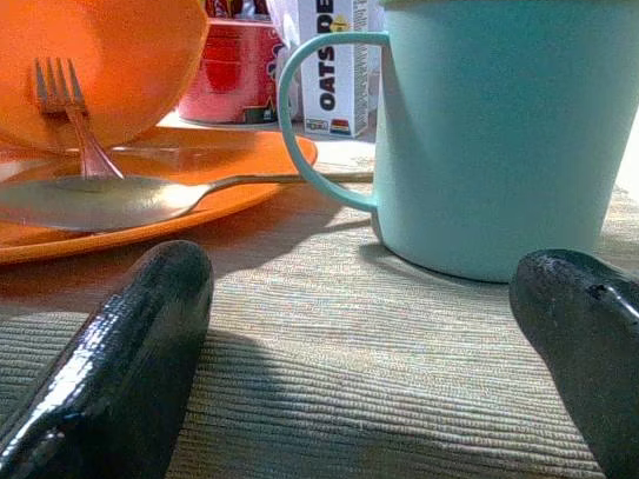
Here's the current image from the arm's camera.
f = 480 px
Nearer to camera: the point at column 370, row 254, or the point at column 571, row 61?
Going with the point at column 571, row 61.

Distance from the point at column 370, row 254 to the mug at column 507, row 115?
Somewhere around 0.063m.

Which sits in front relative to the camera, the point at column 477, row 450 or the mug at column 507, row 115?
The point at column 477, row 450 is closest.

